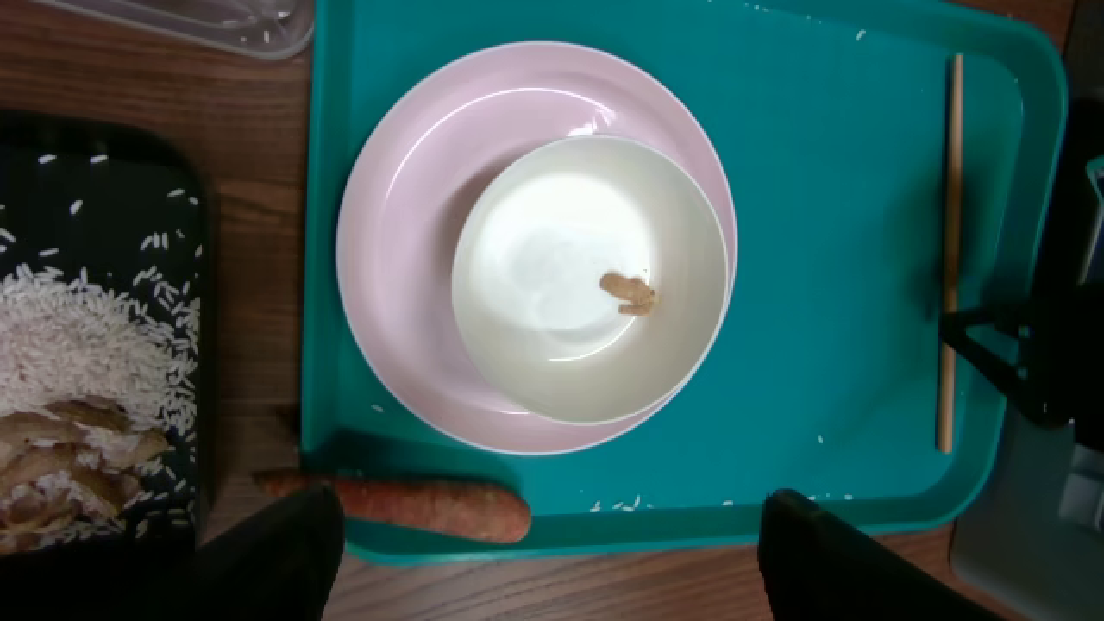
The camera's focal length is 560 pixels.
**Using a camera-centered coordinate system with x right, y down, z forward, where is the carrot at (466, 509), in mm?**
(-40, 91, 257)

